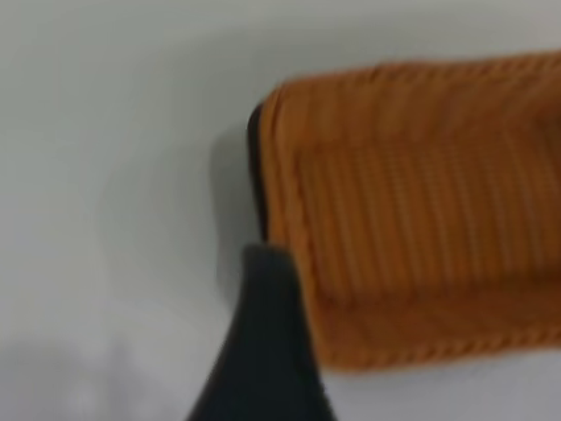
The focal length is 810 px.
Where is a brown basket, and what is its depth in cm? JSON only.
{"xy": [428, 202], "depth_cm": 61.6}
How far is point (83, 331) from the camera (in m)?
0.629
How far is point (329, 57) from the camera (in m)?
0.721
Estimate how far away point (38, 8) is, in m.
0.705
